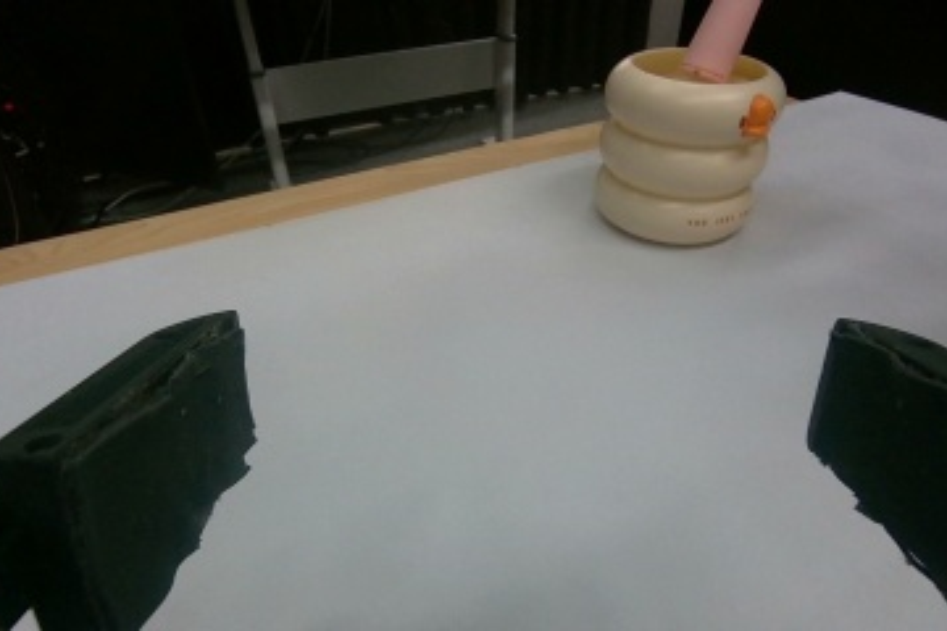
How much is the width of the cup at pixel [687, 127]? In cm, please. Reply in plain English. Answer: Width-wise, the cup at pixel [687, 127] comes in at 9.8 centimeters.
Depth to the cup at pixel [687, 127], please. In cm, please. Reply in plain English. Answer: Along the camera's viewing axis, the cup at pixel [687, 127] is 31.3 centimeters out.
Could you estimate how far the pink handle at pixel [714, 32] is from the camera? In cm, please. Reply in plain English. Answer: From where the picture was taken, the pink handle at pixel [714, 32] is about 30.9 centimeters away.
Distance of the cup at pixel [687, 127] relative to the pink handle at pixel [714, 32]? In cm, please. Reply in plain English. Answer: Between the pink handle at pixel [714, 32] and the cup at pixel [687, 127], the distance is 5.2 centimeters.
